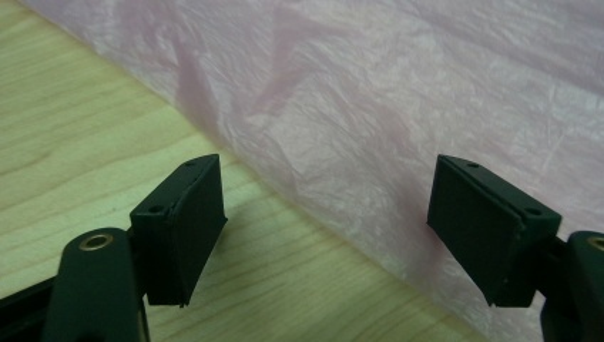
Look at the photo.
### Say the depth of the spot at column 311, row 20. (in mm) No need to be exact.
157 mm

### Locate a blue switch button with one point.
Blue switch button not visible

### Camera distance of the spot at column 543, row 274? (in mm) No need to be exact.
66 mm

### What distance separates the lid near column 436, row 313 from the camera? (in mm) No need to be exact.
Not in the image

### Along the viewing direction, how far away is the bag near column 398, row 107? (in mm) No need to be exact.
133 mm

